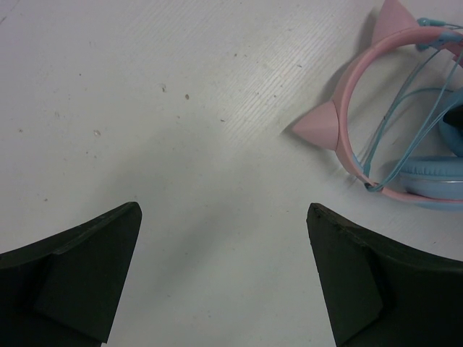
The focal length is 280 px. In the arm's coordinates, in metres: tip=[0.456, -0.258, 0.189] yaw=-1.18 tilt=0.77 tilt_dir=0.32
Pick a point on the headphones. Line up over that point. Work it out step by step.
Headphones: at (431, 180)
Going straight down, the gripper lands at: (218, 173)
Gap right in the image ≈ 0.212 m
Gap up in the image ≈ -0.004 m
Image right, in the arm's axes = (cos(yaw), sin(yaw)) = (cos(-1.18), sin(-1.18)) = (0.381, -0.925)
Image up, in the arm's axes = (-sin(yaw), cos(yaw)) = (0.925, 0.381)
Move = gap right × image right + gap up × image up = 0.212 × (0.381, -0.925) + (-0.004) × (0.925, 0.381) = (0.077, -0.198) m
Target = tip + move = (0.456, -0.258) + (0.077, -0.198) = (0.533, -0.456) m
Distance to move = √(0.077² + (-0.198)²) = 0.212 m
Lined up already (within 0.02 m)? 0.212 ≥ 0.02, so no
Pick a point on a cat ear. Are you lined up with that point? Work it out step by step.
Cat ear: at (394, 18)
Going straight down, the gripper lands at: (218, 173)
Gap right in the image ≈ 0.198 m
Gap up in the image ≈ 0.171 m
Image right, in the arm's axes = (cos(yaw), sin(yaw)) = (cos(-1.18), sin(-1.18)) = (0.381, -0.925)
Image up, in the arm's axes = (-sin(yaw), cos(yaw)) = (0.925, 0.381)
Move = gap right × image right + gap up × image up = 0.198 × (0.381, -0.925) + 0.171 × (0.925, 0.381) = (0.234, -0.118) m
Target = tip + move = (0.456, -0.258) + (0.234, -0.118) = (0.690, -0.376) m
Distance to move = √(0.234² + (-0.118)²) = 0.262 m
Lined up (within 0.02 m)? 0.262 ≥ 0.02, so no
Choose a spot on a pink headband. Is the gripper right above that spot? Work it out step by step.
Pink headband: at (322, 126)
Going straight down, the gripper lands at: (218, 173)
Gap right in the image ≈ 0.111 m
Gap up in the image ≈ 0.052 m
Image right, in the arm's axes = (cos(yaw), sin(yaw)) = (cos(-1.18), sin(-1.18)) = (0.381, -0.925)
Image up, in the arm's axes = (-sin(yaw), cos(yaw)) = (0.925, 0.381)
Move = gap right × image right + gap up × image up = 0.111 × (0.381, -0.925) + 0.052 × (0.925, 0.381) = (0.090, -0.083) m
Target = tip + move = (0.456, -0.258) + (0.090, -0.083) = (0.546, -0.341) m
Distance to move = √(0.090² + (-0.083)²) = 0.122 m
Lined up (within 0.02 m)? 0.122 ≥ 0.02, so no
